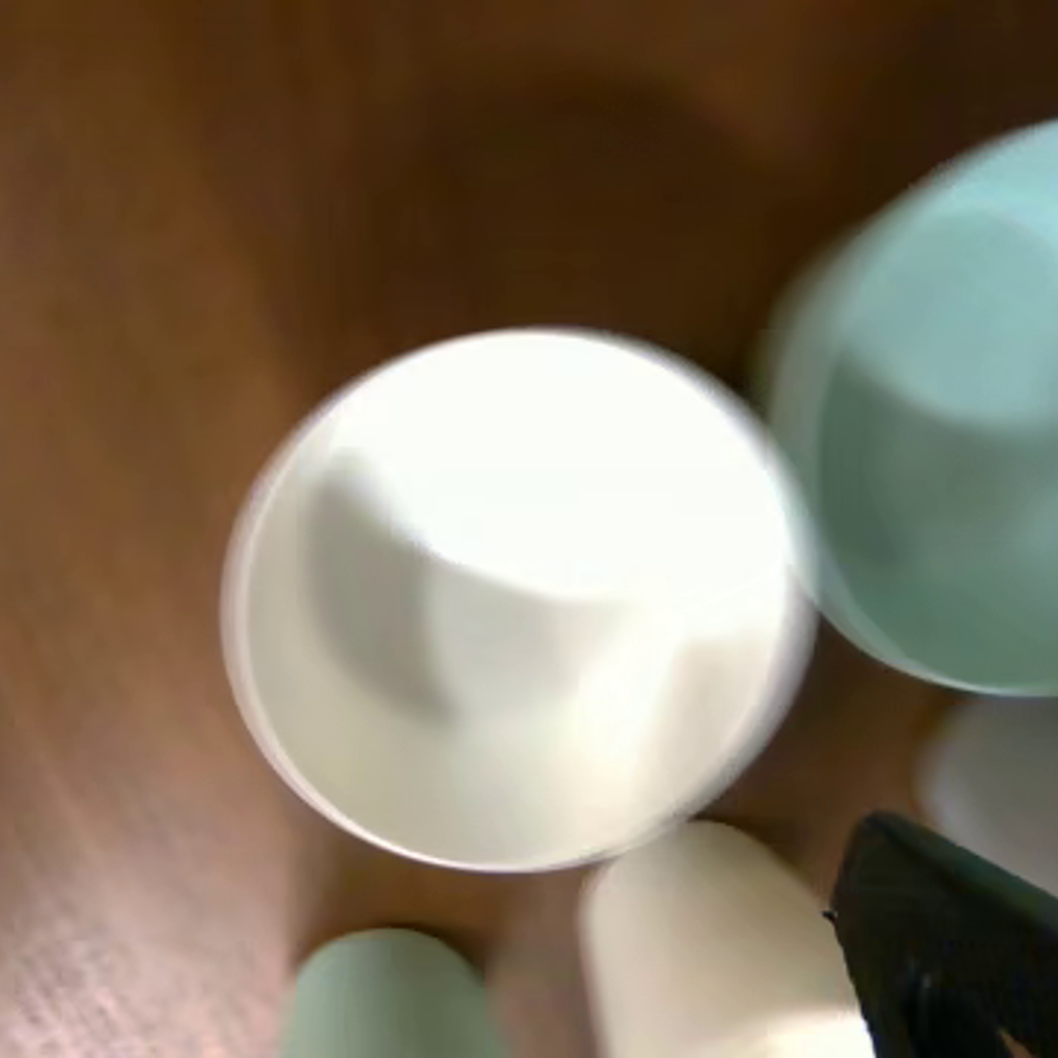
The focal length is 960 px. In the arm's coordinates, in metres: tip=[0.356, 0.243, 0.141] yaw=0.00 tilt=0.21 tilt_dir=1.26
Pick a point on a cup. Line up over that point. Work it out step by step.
Cup: at (518, 621)
Where the gripper would land: (351, 513)
Offset right in the picture ≈ 0.043 m
Offset up in the picture ≈ -0.029 m
Picture right, in the arm's axes = (cos(yaw), sin(yaw)) = (cos(0.00), sin(0.00)) = (1.000, 0.000)
Picture up, in the arm's axes = (-sin(yaw), cos(yaw)) = (0.000, 1.000)
Move = offset right · picture right + offset up · picture up = 0.043 · (1.000, 0.000) + (-0.029) · (0.000, 1.000) = (0.043, -0.029) m
Goal = tip + move = (0.356, 0.243) + (0.043, -0.029) = (0.399, 0.214) m
Distance to move = √(0.043² + (-0.029)²) = 0.052 m
Lined up before moving (within 0.02 m)? 0.052 ≥ 0.02, so no
